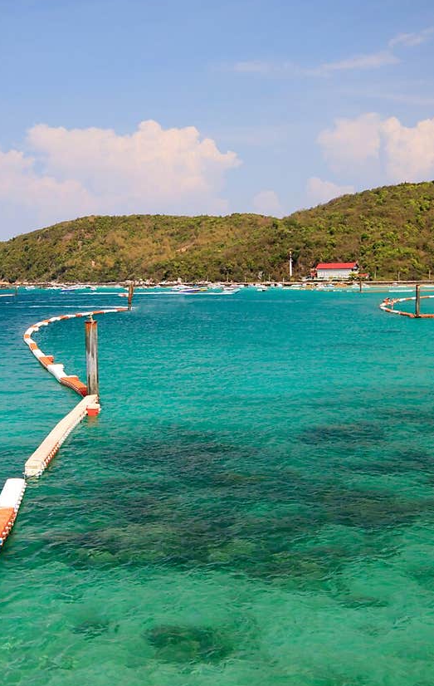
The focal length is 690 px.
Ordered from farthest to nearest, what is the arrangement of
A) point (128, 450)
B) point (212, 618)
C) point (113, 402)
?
point (113, 402), point (128, 450), point (212, 618)

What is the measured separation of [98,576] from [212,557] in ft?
6.99

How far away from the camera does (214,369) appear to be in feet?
131

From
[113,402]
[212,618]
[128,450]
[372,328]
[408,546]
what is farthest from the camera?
[372,328]

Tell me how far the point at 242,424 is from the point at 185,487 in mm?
7528

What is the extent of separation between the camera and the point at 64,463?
19.0m

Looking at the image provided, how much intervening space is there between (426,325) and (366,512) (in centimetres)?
6017

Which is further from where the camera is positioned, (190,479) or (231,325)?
(231,325)

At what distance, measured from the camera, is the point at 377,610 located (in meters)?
10.9

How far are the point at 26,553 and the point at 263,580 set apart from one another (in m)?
4.55

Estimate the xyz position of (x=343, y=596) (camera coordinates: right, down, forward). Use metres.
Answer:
(2.06, 4.15, 11.28)

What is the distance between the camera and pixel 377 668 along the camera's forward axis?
366 inches

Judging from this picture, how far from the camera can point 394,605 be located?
11.1 meters

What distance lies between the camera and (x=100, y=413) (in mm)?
26309

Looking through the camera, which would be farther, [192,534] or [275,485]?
[275,485]

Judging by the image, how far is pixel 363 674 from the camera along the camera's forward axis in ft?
30.1

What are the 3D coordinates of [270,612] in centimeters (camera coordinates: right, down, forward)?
(83, 418, 1063)

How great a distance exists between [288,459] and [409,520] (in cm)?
512

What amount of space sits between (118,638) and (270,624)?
227cm

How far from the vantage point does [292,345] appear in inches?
2121

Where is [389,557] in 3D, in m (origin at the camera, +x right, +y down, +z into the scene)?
(3.17, 3.97, 12.78)

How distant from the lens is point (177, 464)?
1885 centimetres

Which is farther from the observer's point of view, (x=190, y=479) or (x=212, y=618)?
(x=190, y=479)
